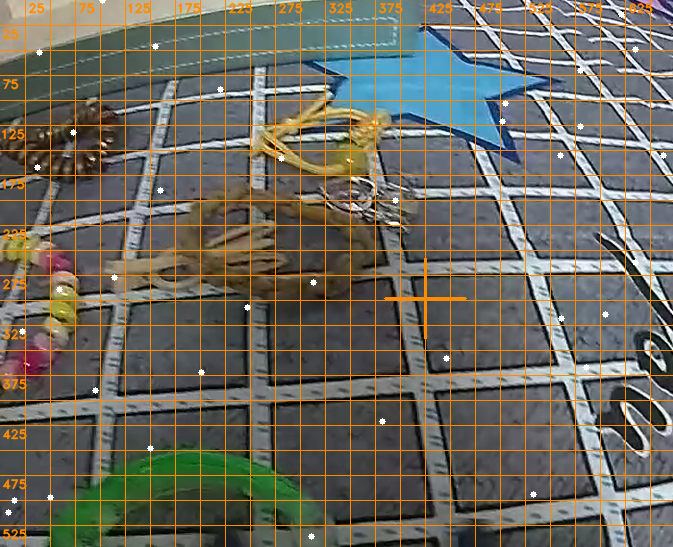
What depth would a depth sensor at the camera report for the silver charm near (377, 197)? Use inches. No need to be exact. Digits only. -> 8
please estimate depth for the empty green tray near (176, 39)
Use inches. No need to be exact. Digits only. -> 10
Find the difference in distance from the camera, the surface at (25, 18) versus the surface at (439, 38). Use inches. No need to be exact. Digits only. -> 3
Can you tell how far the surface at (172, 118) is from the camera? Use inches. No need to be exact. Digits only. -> 10
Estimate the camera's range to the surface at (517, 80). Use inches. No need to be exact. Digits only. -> 10
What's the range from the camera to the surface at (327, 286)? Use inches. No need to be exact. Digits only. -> 7
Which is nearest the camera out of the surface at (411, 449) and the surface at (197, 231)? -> surface at (411, 449)
